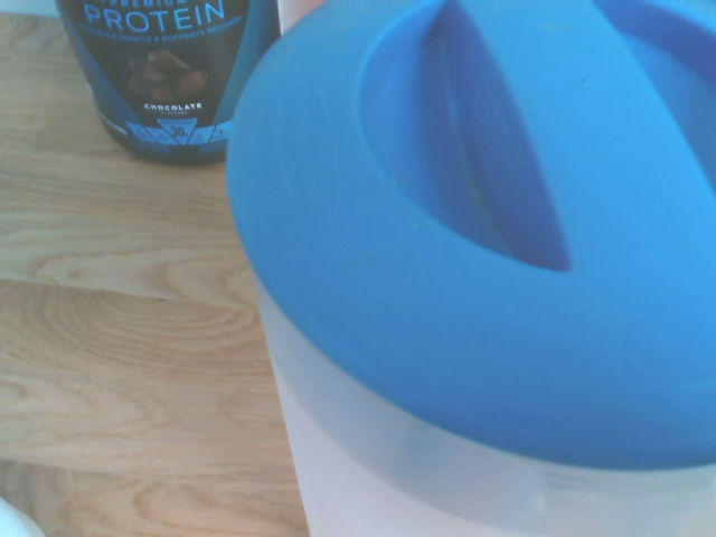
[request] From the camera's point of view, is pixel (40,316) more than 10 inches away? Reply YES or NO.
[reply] YES
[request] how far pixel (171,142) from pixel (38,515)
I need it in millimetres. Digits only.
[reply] 228
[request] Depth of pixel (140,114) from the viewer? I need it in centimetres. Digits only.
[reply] 41.7
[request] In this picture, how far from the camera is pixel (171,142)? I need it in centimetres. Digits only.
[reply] 43.3
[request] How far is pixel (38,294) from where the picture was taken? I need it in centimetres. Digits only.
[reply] 39.1
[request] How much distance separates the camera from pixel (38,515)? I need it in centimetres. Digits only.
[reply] 32.4
